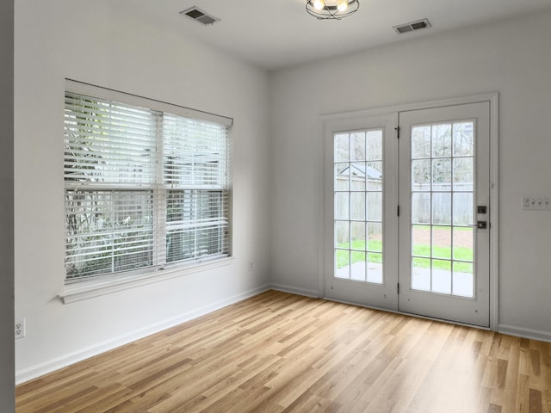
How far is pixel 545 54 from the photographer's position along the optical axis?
3293 mm

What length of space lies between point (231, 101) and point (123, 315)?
2.54 meters

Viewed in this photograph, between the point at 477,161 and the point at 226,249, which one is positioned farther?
the point at 226,249

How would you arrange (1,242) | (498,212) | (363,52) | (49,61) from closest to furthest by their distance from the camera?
(1,242) → (49,61) → (498,212) → (363,52)

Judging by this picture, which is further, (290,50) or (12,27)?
(290,50)

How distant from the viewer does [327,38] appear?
389 cm

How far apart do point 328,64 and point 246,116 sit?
1.13 metres

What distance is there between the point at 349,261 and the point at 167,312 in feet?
6.81

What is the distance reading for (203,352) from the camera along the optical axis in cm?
306

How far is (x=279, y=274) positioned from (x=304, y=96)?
2282mm

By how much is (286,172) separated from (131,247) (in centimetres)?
219

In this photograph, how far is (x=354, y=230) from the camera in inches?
171

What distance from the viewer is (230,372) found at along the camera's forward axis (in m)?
2.72

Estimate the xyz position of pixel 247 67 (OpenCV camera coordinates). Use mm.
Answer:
(-338, -1679, 4594)

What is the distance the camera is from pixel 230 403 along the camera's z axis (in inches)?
91.2

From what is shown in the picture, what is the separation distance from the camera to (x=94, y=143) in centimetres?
304

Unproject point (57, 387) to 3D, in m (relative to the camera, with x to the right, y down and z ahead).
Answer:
(-1.44, 1.19, 2.50)

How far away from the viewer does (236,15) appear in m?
3.40

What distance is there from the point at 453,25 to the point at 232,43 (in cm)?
218

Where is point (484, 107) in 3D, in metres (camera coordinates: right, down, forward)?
(1.95, -0.93, 3.55)

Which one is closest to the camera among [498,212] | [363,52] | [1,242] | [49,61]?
[1,242]

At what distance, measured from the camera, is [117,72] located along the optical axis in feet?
10.5

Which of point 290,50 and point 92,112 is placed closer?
point 92,112
